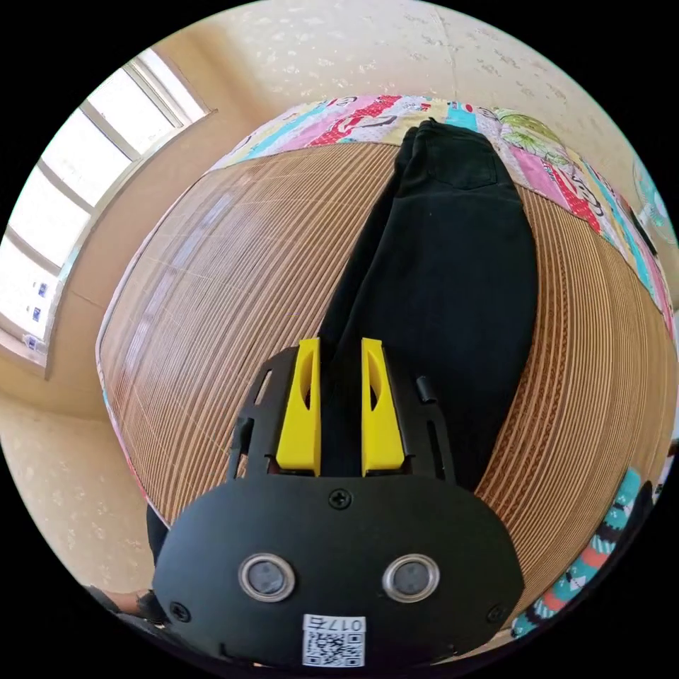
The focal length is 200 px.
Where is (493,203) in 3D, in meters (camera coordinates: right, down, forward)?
(0.182, -0.171, 0.154)

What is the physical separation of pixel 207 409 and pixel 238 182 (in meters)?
0.553

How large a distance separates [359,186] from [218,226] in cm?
30.3

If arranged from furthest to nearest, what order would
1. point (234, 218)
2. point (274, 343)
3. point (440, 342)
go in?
point (234, 218), point (274, 343), point (440, 342)

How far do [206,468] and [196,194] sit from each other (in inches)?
32.47

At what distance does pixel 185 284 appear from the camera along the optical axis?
30.9 centimetres

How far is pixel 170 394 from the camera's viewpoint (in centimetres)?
24.6

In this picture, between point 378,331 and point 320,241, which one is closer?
point 378,331

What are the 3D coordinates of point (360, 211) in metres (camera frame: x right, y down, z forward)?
(0.028, -0.187, 0.235)

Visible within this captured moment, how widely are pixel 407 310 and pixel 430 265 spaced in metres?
0.052

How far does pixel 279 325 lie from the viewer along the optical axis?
22.1 cm

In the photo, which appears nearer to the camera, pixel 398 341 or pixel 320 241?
pixel 398 341

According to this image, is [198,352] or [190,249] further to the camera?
[190,249]

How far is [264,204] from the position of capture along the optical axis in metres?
0.304

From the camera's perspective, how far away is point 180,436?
0.220 m

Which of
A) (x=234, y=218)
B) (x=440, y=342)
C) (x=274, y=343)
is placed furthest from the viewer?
(x=234, y=218)

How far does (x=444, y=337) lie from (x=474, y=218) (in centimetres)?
15.1

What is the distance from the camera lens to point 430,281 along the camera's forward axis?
0.165 m

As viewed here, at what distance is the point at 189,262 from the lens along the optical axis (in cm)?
33.0

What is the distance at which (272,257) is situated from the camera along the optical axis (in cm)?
25.3

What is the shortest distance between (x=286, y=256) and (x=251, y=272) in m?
0.059

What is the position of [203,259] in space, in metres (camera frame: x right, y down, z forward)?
(-0.267, -0.171, 0.312)

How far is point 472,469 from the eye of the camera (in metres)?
0.117
